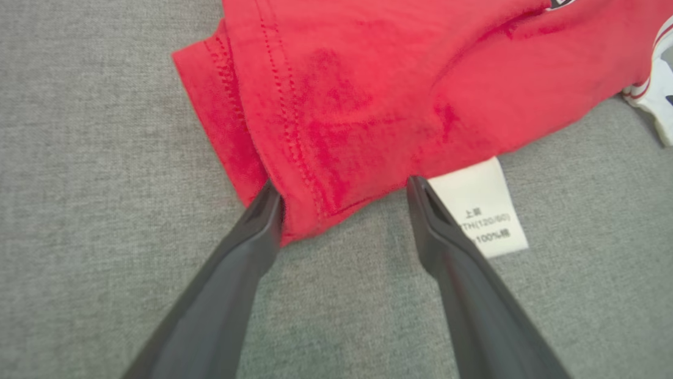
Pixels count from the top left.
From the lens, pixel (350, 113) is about 0.108 meters away.
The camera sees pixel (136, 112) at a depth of 0.114 meters.
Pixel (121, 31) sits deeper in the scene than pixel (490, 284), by 0.060 meters.
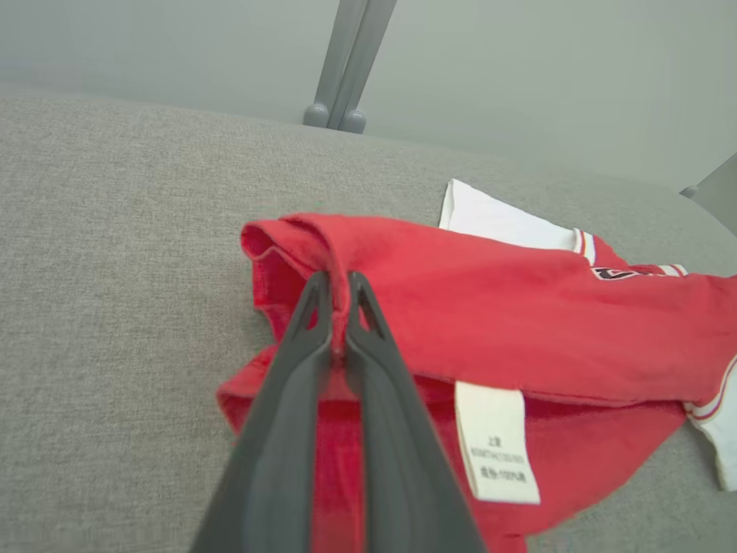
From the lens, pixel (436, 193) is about 0.309 meters away.
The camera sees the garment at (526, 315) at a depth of 0.196 meters.
